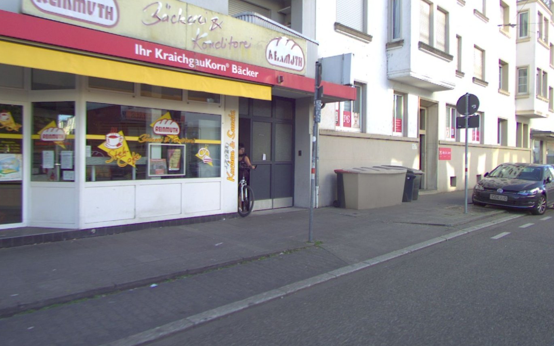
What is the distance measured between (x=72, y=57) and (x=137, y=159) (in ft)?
8.29

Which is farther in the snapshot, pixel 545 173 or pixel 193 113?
pixel 545 173

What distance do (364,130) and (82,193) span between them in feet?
29.9

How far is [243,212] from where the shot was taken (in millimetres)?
9571

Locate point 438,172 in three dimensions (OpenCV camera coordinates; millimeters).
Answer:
(6651, -28, 17726)

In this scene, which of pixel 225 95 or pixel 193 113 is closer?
pixel 225 95

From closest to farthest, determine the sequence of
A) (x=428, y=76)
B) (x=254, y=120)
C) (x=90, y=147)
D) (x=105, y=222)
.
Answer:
(x=105, y=222)
(x=90, y=147)
(x=254, y=120)
(x=428, y=76)

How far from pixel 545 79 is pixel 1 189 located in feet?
96.5

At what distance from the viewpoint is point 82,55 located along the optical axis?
18.0 ft

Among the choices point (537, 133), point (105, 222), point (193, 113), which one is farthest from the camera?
point (537, 133)

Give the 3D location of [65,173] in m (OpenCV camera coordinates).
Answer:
(-3.68, 0.02, 6.59)

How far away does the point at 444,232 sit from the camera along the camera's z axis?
868cm

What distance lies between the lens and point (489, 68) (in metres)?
21.9

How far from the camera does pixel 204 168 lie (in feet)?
28.6

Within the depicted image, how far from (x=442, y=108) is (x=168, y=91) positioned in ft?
43.1

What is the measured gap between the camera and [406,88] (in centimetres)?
1546

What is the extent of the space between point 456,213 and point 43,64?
32.4 feet

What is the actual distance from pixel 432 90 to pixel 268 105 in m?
9.05

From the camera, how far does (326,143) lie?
11792mm

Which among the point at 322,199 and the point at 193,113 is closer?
the point at 193,113

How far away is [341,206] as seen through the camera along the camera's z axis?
452 inches

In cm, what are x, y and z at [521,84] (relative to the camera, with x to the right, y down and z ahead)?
(1638, -579, 2921)

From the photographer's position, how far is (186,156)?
9.02 metres
